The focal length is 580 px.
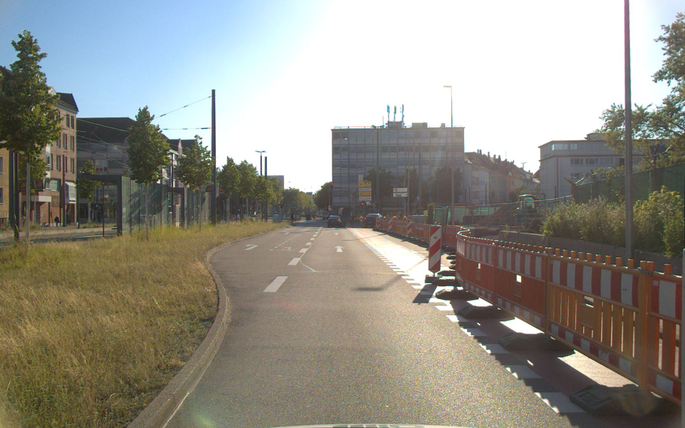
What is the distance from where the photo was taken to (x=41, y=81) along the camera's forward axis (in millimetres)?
15287

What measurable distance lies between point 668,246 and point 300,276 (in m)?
8.16

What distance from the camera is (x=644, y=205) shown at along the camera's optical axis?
13.7 metres

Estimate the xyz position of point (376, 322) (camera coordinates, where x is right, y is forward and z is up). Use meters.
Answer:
(0.42, 8.35, -1.54)

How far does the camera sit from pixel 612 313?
5.31m

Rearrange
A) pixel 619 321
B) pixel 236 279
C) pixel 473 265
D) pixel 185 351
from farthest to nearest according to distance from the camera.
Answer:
pixel 236 279 > pixel 473 265 > pixel 185 351 > pixel 619 321

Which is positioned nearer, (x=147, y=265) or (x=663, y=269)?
(x=663, y=269)

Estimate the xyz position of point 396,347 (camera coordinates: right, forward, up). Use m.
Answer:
(0.56, 6.68, -1.52)

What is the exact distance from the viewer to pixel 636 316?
4871 mm

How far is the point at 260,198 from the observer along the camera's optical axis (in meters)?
64.7

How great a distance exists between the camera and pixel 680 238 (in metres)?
11.2

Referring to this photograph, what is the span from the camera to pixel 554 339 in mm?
6640

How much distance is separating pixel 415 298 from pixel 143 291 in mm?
4892

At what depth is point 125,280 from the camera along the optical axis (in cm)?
1186

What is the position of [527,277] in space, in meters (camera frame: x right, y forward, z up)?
(2.38, 7.63, -0.84)

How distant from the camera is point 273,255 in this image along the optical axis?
838 inches

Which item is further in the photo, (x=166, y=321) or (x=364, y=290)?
(x=364, y=290)

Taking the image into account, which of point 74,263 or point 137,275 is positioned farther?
point 74,263

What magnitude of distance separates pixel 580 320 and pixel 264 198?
60229 millimetres

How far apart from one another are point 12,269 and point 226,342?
869 centimetres

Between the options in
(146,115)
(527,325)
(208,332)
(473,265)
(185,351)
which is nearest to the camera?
(185,351)

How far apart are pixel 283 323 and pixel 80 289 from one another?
14.6 ft

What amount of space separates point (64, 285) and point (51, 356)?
6.22 metres
